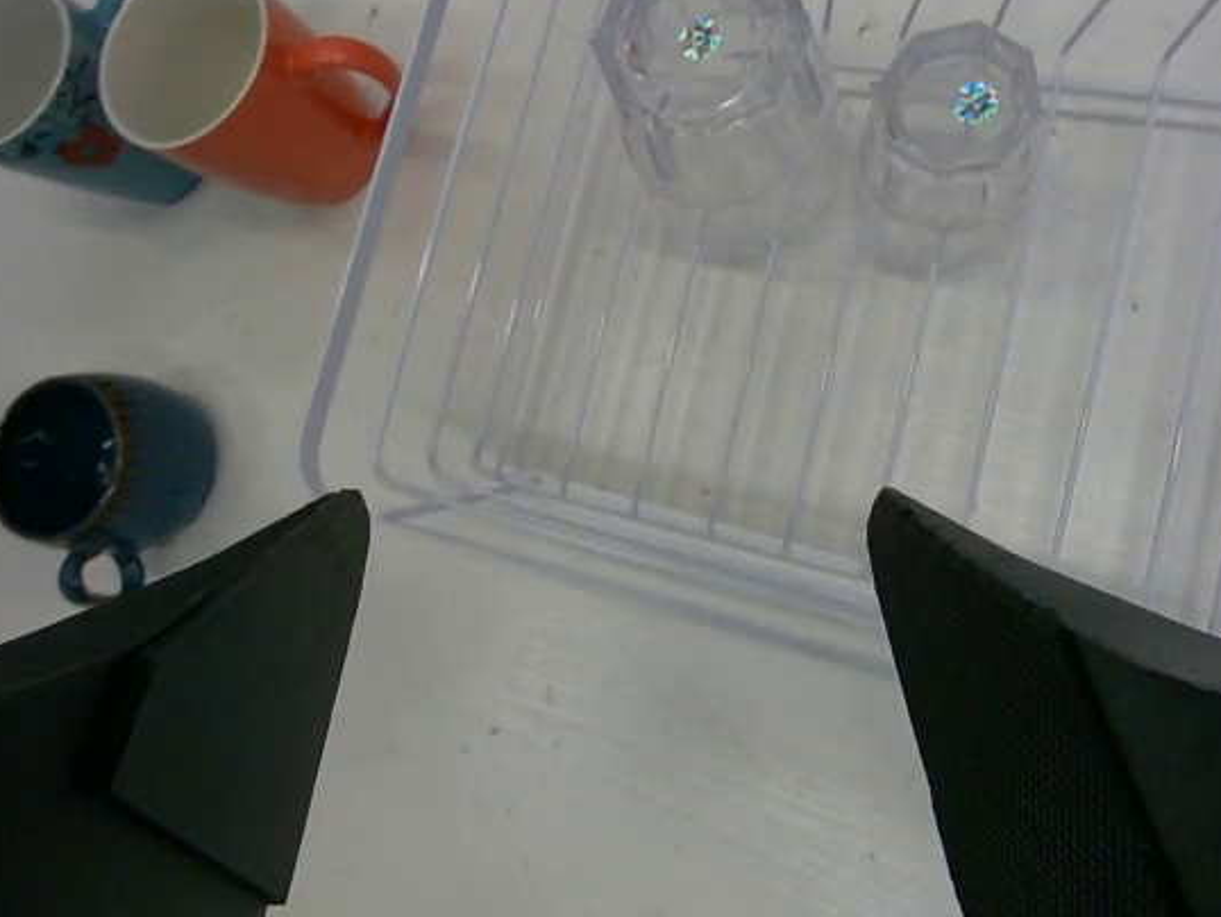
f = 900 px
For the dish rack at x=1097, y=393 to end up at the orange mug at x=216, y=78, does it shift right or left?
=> left
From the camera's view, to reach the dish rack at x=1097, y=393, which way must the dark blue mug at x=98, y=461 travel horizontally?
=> right
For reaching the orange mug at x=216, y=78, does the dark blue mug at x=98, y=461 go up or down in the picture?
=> up
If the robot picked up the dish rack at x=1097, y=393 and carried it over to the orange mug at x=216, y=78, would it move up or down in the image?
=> up
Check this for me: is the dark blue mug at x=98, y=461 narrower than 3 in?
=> Nope
